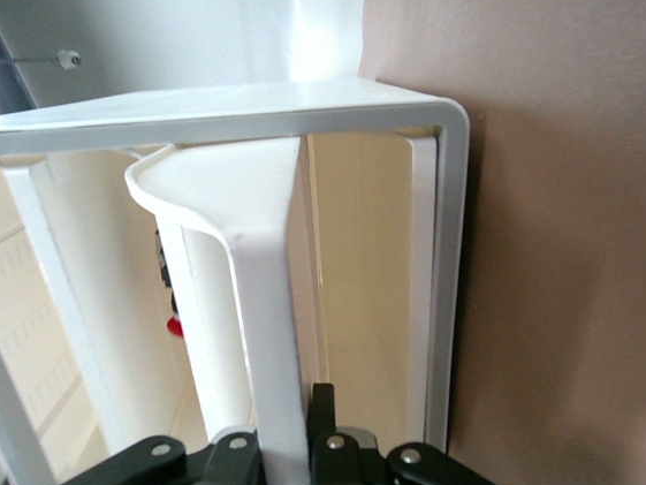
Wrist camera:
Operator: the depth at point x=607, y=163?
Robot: 126 mm or so.
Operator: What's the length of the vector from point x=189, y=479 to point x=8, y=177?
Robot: Looks like 187 mm.
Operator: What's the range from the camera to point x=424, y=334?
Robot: Roughly 260 mm from the viewpoint.
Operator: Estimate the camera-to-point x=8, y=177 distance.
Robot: About 219 mm.
